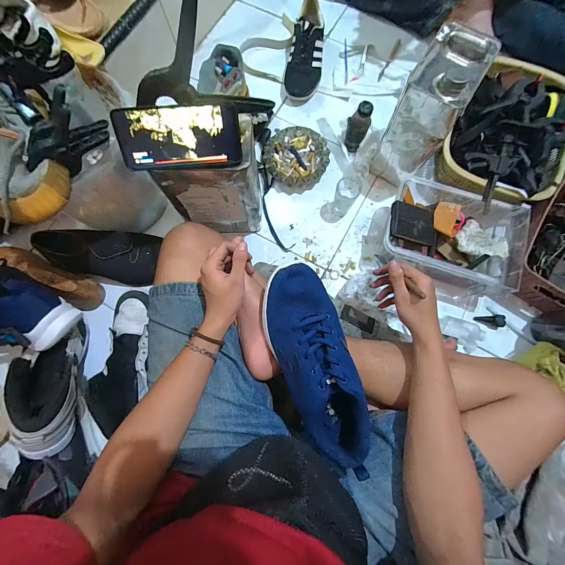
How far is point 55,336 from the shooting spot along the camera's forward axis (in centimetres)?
46.7

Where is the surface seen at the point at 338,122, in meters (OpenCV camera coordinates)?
(0.138, -0.393, 0.706)

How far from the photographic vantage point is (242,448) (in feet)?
1.297

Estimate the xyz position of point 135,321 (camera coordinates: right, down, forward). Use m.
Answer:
(-0.283, 0.076, 0.554)

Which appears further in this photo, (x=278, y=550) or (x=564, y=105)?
(x=564, y=105)

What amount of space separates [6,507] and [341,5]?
1.315 meters

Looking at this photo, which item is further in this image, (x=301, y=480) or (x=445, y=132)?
(x=445, y=132)

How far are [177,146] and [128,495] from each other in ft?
1.442

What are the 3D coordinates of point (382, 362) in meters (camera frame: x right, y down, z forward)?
(0.160, 0.128, 0.459)

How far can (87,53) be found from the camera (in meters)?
0.553

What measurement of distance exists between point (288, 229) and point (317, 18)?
1.809ft

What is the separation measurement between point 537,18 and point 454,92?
52.5 centimetres

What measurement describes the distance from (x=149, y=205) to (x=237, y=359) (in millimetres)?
385

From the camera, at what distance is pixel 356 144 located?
2.154 feet

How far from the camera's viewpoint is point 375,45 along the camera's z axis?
2.525 ft

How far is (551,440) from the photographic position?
425 millimetres

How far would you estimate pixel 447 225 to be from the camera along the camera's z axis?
1.859ft

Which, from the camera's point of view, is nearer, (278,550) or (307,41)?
(278,550)

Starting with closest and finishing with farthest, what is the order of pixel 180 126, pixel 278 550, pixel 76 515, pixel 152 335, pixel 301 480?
pixel 278 550, pixel 76 515, pixel 301 480, pixel 180 126, pixel 152 335

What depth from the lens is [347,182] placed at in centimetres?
61.1

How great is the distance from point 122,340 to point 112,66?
1.850ft

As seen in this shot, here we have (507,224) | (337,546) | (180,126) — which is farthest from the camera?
(507,224)

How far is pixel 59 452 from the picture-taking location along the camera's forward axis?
45.6cm
